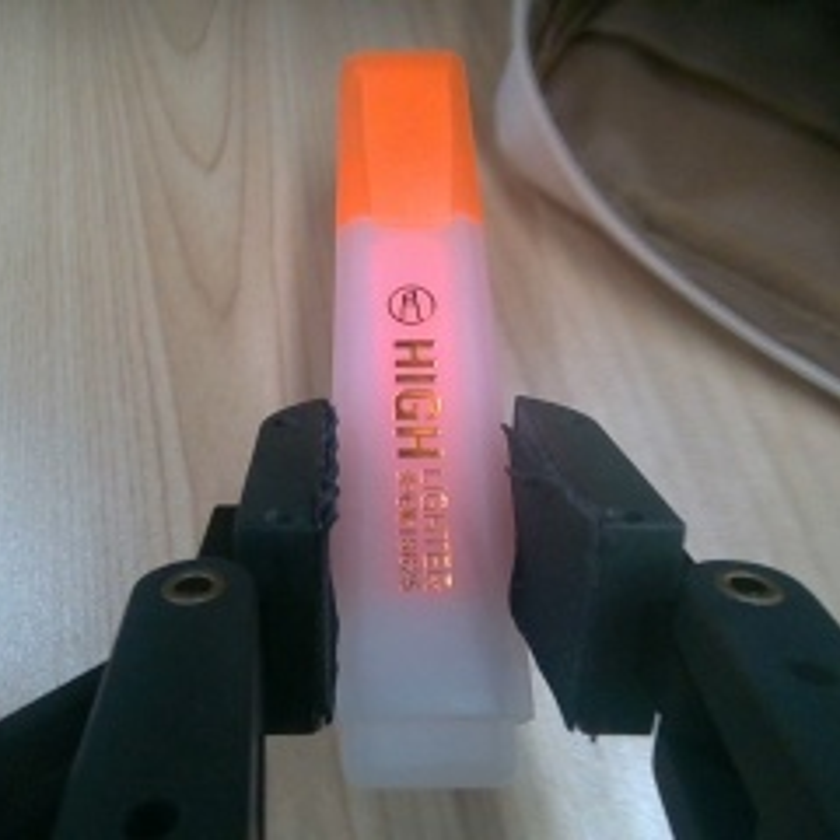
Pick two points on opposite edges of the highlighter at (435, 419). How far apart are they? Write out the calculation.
Actual size ≈ 2.0 cm
Endpoints: (342, 424), (499, 416)
Size in the image = √((499 − 342)² + (424 − 416)²) = 157 px
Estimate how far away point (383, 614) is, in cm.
8.6
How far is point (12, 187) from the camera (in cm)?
17.0
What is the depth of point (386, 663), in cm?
8.4
